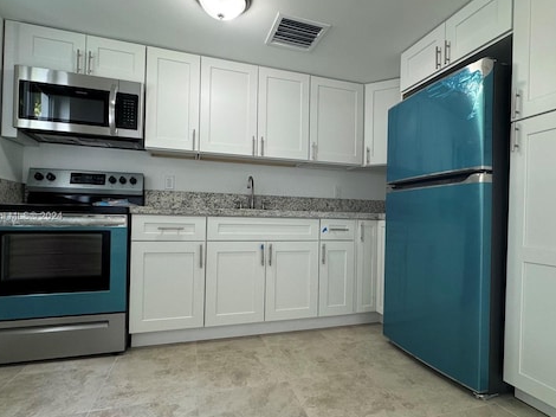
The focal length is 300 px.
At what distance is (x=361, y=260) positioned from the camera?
2407 mm

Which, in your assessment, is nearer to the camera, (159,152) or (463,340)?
(463,340)

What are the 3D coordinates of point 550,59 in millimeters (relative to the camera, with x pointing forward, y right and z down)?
(1264, 1172, -635)

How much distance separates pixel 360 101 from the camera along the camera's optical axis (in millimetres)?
2750

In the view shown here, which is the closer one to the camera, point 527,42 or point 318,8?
point 527,42

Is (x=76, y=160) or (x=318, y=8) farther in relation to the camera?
(x=76, y=160)

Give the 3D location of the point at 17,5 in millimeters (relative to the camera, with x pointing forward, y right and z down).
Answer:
(1926, -1567, -1220)

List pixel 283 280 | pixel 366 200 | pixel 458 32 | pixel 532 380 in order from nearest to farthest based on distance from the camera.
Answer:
pixel 532 380 < pixel 458 32 < pixel 283 280 < pixel 366 200

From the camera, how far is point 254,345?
2035 millimetres

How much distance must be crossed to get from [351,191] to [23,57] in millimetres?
2732

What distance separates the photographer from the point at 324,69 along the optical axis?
2518 mm

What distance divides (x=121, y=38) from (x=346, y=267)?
235 cm

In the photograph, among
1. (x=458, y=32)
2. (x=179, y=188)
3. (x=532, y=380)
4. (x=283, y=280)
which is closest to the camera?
(x=532, y=380)

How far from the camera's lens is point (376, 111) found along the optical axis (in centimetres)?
270

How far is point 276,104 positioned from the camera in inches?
99.5

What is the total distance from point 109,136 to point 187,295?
1.22m

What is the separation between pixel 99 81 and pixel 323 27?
5.04ft

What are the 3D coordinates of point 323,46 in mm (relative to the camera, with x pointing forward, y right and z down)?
(2186, 334, -1154)

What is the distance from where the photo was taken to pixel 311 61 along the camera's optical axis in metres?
2.39

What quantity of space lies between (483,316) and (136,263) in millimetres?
1979

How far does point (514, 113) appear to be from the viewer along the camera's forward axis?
1.39 meters

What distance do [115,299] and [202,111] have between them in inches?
57.1

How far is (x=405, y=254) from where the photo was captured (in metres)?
1.87
